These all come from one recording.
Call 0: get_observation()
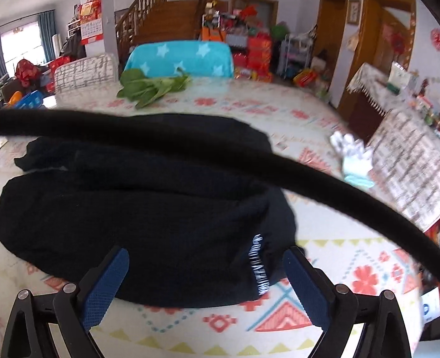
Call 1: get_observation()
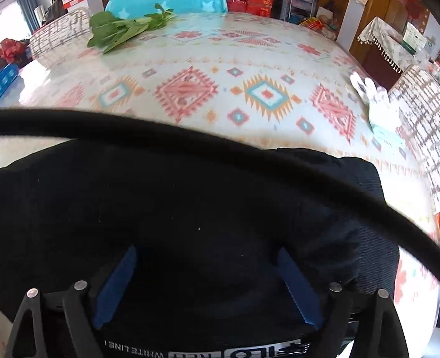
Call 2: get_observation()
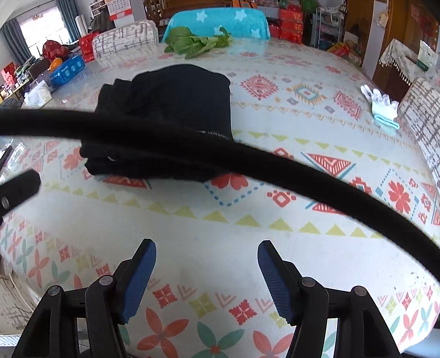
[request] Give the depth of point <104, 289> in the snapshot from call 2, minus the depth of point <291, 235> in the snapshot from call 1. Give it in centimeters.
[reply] -6.6
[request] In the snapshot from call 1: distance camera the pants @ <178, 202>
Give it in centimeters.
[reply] 13.2
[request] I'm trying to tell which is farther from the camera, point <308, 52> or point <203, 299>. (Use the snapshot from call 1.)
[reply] point <308, 52>
